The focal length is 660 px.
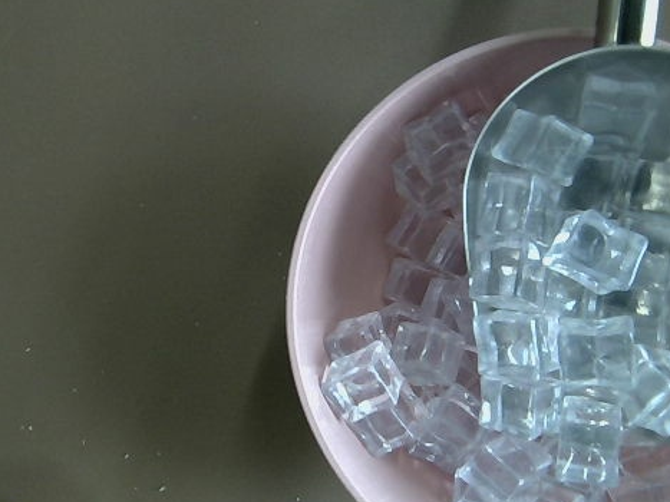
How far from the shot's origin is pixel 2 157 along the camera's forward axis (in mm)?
336

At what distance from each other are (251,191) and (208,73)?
0.065m

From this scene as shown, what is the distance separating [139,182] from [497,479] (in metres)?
0.218

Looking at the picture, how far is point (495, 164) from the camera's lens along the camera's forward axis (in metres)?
0.249

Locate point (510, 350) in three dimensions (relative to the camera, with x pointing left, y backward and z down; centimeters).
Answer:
(-6.3, -24.3, 3.6)

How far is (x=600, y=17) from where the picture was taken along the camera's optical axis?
227 mm

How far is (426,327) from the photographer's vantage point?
27.4cm

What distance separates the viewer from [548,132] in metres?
0.247

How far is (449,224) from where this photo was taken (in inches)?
11.19

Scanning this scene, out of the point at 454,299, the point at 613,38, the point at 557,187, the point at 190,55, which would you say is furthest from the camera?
the point at 190,55

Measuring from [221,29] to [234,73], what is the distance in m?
0.024

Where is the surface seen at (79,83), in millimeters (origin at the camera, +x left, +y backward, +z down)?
(133, -340, -87)

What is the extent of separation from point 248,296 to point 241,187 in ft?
0.182

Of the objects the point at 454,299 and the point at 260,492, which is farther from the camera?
the point at 260,492

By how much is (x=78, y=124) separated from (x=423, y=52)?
0.593ft

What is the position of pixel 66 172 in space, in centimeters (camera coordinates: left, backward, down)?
(13.8, -33.6, -4.1)

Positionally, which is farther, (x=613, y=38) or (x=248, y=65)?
(x=248, y=65)

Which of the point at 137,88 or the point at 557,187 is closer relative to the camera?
the point at 557,187

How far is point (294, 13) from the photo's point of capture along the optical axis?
1.131 ft

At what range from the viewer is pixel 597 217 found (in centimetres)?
23.9

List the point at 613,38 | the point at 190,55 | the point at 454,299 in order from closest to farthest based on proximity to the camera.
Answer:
the point at 613,38
the point at 454,299
the point at 190,55

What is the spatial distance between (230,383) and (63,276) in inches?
4.01

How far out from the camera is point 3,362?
32.6 centimetres
